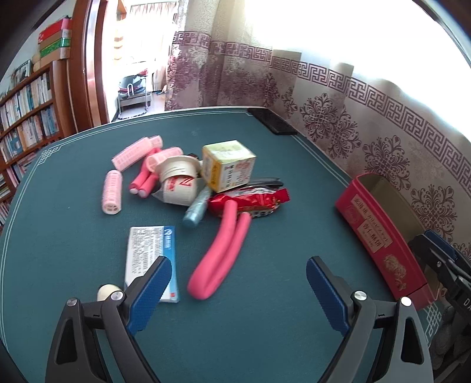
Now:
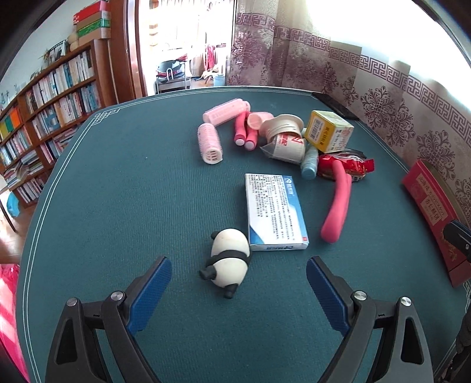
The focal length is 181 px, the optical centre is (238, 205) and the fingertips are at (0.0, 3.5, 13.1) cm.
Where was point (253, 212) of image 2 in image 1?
[128, 269]
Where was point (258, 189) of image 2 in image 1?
[136, 244]
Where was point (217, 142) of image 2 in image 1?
[116, 192]
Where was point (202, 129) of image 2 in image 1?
[107, 178]
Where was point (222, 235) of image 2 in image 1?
[100, 291]
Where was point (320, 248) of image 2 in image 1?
[194, 302]
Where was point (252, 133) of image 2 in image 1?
[150, 177]
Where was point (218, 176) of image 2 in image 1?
[115, 228]
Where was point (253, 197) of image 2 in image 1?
[131, 253]
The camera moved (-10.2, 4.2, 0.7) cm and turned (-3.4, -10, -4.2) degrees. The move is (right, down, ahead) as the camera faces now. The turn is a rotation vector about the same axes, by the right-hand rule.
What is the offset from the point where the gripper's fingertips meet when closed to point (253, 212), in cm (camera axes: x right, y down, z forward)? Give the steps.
Match in image 1: (128, 269)
Lens distortion: too large to triangulate
Estimated depth: about 16.9 cm
Right of the camera = (x - centre x) * depth / focal length = (253 - 238) * 16.9 / 181 = 1.4 cm
Down from the camera = (y - centre y) * depth / focal length = (212 - 205) * 16.9 / 181 = 0.7 cm
From the fingertips = (right, down, depth) - fingertips = (1.4, 0.7, 16.9) - (0.0, 3.5, 13.1) = (1.4, -2.8, 3.8) cm
Is that point where the fingertips would close? no
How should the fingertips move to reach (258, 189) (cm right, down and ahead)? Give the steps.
Match in image 1: (136, 244)
Lens distortion: too large to triangulate
Estimated depth: about 18.5 cm
Right of the camera = (x - centre x) * depth / focal length = (258 - 238) * 18.5 / 181 = 2.0 cm
Down from the camera = (y - centre y) * depth / focal length = (189 - 205) * 18.5 / 181 = -1.6 cm
From the fingertips = (right, down, depth) - fingertips = (2.0, -1.6, 18.5) - (0.0, 3.5, 13.1) = (2.0, -5.1, 5.4) cm
Is that point where the fingertips would close? no
